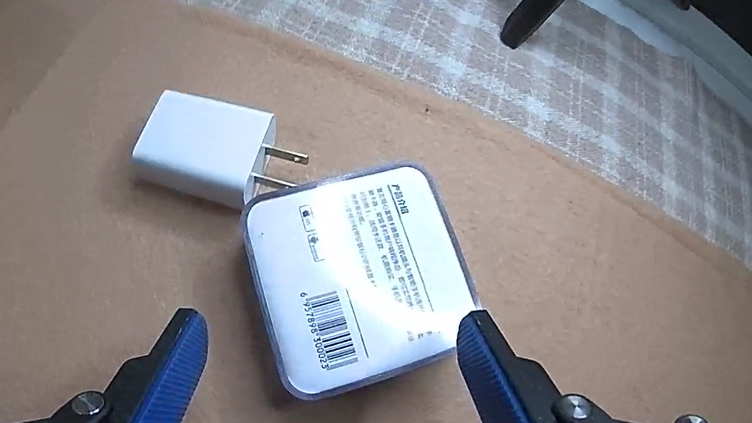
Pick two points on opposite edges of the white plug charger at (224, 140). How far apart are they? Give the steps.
True span ≈ 3.8 cm
Edge pixels: (207, 200), (235, 103)
Apparent span = √((235 - 207)² + (200 - 103)²) = 101 px
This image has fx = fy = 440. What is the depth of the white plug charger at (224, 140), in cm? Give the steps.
Depth = focal length × true span / apparent span = 440 × 3.8 / 101 = 16.6 cm
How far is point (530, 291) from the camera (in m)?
0.166
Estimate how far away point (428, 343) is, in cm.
12.8
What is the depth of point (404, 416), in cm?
14.4
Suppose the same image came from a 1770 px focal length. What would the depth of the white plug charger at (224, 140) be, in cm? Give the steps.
Depth = focal length × true span / apparent span = 1770 × 3.8 / 101 = 66.6 cm
